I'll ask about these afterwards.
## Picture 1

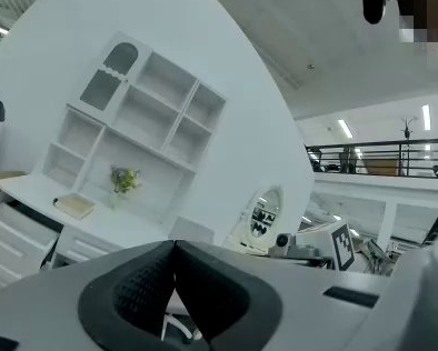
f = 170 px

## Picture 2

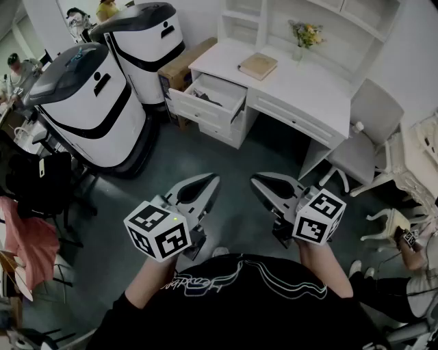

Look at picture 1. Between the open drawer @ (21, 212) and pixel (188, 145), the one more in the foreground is the open drawer @ (21, 212).
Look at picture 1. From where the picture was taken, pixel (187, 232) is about 1.419 m away.
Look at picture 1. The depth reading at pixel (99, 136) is 0.858 m.
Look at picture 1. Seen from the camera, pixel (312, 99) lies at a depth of 5.137 m.
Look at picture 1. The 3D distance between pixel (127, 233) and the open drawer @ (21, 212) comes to 0.605 m.
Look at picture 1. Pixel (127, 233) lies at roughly 0.825 m from the camera.
